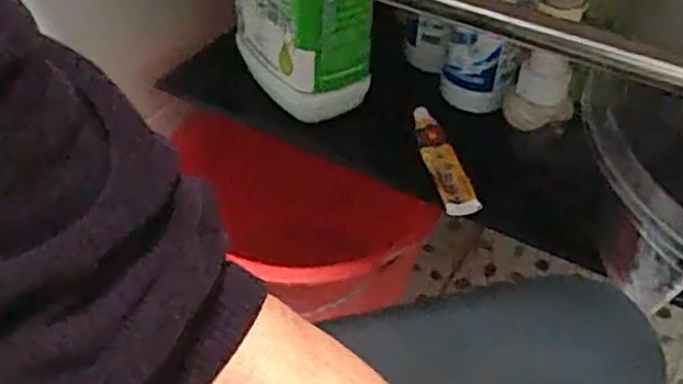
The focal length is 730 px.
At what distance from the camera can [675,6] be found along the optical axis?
735 mm

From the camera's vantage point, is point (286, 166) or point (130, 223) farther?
point (286, 166)

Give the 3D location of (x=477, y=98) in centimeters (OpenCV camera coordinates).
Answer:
(12.6, -8.7, 67.7)

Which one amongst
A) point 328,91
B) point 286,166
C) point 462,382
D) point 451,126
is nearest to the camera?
point 462,382

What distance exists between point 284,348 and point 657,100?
399mm

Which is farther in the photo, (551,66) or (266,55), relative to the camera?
(266,55)

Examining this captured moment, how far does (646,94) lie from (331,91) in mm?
254

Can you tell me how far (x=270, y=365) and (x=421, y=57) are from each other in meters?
0.475

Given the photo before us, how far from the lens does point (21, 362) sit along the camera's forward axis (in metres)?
0.253

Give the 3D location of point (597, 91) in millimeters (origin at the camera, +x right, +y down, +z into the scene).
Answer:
(200, -79, 569)

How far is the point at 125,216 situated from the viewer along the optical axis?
252mm

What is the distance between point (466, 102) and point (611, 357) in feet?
1.131

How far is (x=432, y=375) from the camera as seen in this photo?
14.92 inches

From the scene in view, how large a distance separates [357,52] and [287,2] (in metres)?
0.070

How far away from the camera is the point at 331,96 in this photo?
62.7 centimetres

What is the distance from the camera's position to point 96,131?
0.260 m

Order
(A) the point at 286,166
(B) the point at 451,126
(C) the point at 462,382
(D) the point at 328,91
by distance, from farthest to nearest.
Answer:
1. (A) the point at 286,166
2. (B) the point at 451,126
3. (D) the point at 328,91
4. (C) the point at 462,382

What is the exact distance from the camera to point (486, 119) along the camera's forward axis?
68.5 cm

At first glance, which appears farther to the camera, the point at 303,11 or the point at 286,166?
the point at 286,166

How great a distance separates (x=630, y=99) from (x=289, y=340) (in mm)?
384

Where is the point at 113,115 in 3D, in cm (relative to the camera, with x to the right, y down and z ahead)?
(-8.4, -2.8, 26.8)

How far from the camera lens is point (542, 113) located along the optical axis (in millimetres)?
601

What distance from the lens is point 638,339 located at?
1.282ft
